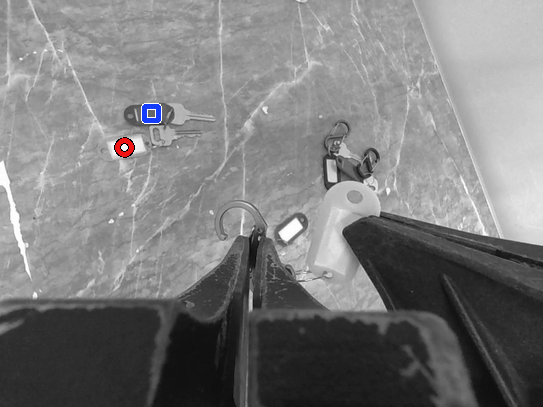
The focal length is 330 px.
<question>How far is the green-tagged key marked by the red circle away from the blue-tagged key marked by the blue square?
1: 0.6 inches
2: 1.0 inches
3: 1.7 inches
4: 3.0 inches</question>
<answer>3</answer>
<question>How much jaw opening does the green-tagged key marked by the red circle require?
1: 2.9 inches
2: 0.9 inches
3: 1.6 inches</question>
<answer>2</answer>
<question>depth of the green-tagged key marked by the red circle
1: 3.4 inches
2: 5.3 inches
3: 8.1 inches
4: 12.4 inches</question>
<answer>4</answer>
